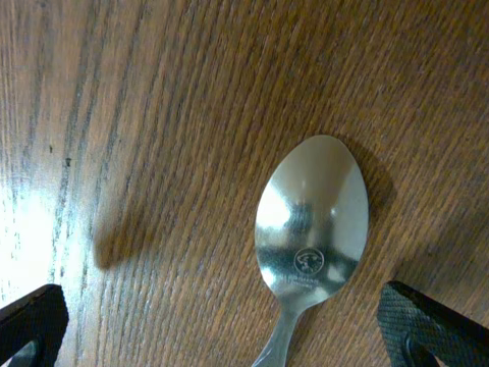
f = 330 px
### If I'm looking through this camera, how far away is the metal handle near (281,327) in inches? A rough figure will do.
4

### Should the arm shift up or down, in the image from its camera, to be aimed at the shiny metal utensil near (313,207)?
up

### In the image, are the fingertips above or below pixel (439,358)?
above

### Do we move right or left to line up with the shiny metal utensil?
right

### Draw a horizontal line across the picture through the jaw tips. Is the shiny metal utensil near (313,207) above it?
yes

